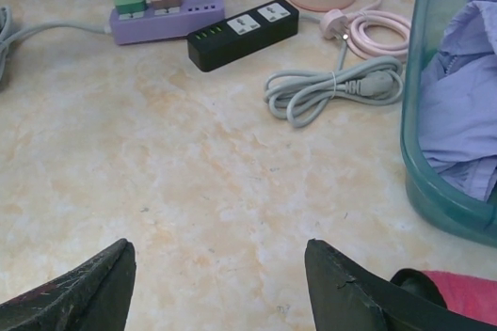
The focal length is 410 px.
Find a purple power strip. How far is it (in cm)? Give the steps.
Location: (201, 11)
Opposite edges: (111, 29), (224, 11)
Apparent size = √((224 - 111)² + (29 - 11)²) = 114 px
Physical size ≈ 15.5 cm
Depth = focal length · physical size / apparent size = 410 · 15.5 / 114 = 55.7 cm
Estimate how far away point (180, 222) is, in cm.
41.3
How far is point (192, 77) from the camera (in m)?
0.53
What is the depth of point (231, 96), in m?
0.51
